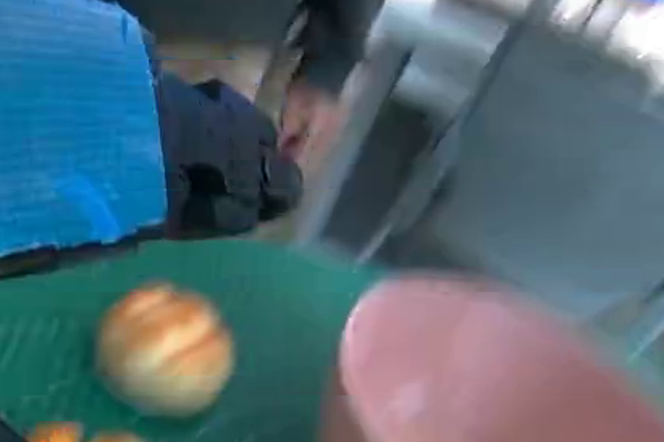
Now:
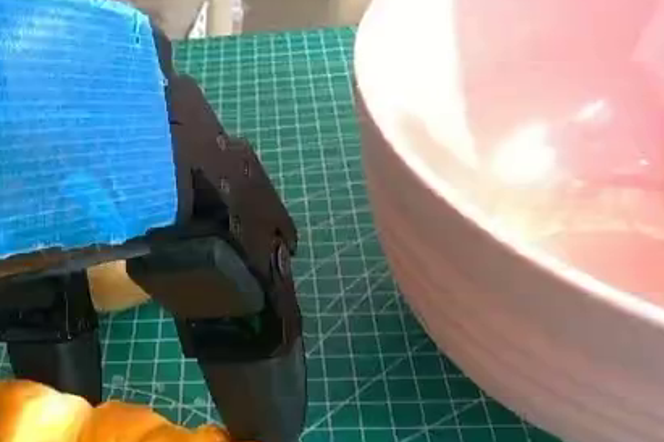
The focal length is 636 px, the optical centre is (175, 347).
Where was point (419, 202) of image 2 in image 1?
out of view
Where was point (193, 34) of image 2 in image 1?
hidden
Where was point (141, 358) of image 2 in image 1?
out of view
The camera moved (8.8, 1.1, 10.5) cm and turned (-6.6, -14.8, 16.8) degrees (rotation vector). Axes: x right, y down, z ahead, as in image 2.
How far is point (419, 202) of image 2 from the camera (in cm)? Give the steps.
In image 1: out of view, so can't triangulate
Estimated depth: about 12.6 cm
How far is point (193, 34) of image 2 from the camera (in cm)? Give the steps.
In image 1: hidden, so can't triangulate
Estimated depth: about 61.0 cm
